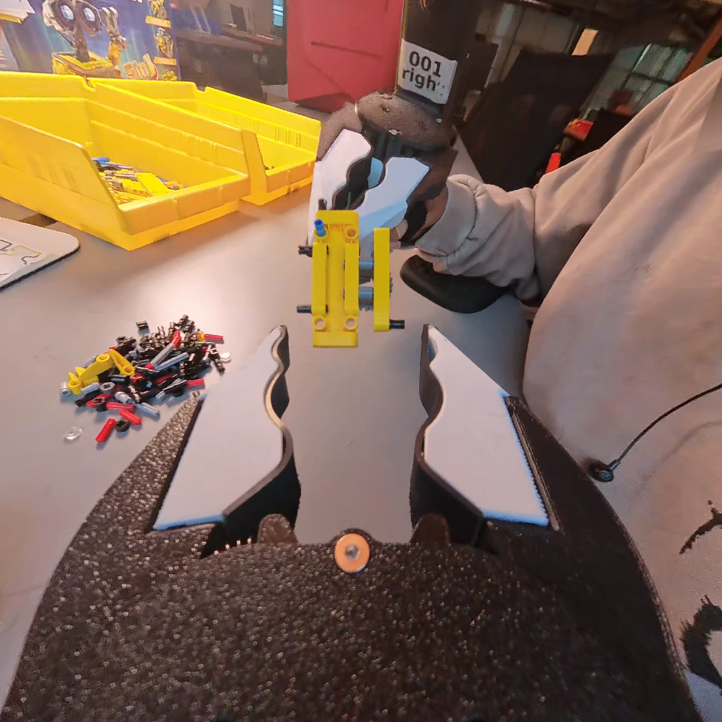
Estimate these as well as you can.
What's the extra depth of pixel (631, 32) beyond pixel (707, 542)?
around 3.976 m
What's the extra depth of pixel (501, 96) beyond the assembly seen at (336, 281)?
around 0.963 m
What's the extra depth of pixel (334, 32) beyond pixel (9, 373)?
around 0.564 m
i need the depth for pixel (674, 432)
around 0.170 m
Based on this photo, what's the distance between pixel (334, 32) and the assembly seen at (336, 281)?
around 1.015 m
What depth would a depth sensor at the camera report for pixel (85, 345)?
around 0.242 m
